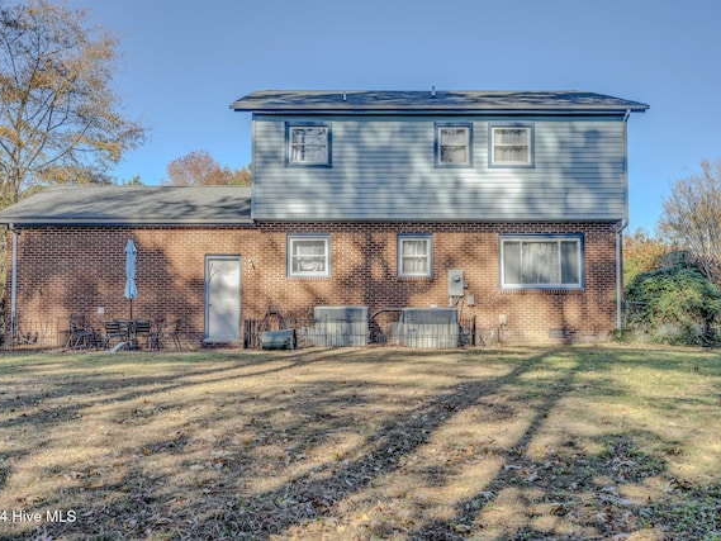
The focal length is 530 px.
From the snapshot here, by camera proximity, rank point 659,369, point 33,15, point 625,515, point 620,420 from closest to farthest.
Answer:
1. point 625,515
2. point 620,420
3. point 659,369
4. point 33,15

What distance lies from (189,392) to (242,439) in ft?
7.58

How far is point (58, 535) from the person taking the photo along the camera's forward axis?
3.37m

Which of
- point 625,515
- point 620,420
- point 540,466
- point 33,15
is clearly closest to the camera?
point 625,515

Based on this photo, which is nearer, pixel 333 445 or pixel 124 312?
pixel 333 445

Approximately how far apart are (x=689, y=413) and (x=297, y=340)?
349 inches

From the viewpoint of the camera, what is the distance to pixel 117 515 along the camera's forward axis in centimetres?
365

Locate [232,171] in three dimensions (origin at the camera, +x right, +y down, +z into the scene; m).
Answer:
(-10.21, -7.90, 42.55)

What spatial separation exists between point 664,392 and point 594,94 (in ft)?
36.5

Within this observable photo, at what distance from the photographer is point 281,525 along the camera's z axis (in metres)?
3.52

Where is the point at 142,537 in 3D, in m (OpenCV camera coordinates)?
(-1.37, 1.68, 3.35)

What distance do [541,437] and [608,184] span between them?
10.5 metres

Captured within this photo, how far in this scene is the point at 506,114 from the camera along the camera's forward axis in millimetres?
13873

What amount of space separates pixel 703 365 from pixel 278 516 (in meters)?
8.88

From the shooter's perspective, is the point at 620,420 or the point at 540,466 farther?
the point at 620,420

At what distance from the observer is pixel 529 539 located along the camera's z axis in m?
3.32

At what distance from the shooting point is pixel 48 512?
3660mm

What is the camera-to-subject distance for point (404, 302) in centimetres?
1382

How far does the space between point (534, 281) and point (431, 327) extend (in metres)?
3.25

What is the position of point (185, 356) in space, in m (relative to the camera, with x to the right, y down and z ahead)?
(-3.57, 1.76, 10.91)

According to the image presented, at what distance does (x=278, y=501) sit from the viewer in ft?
12.7

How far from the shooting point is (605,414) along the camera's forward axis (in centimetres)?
603

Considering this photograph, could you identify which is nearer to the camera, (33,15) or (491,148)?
(491,148)
